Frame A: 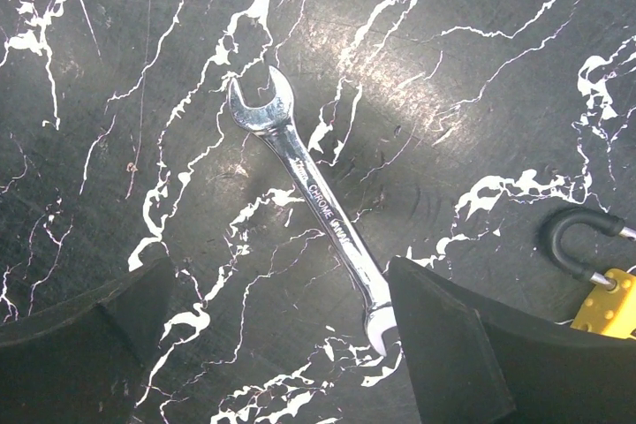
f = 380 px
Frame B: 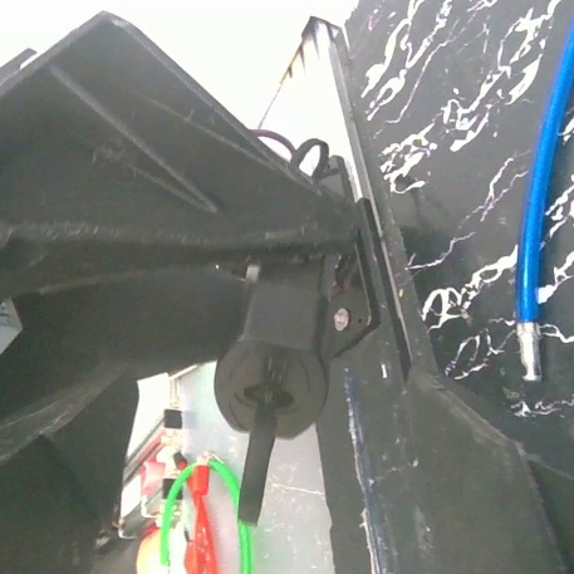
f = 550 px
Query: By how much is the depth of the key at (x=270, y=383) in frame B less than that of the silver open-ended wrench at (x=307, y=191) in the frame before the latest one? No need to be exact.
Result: 8 centimetres
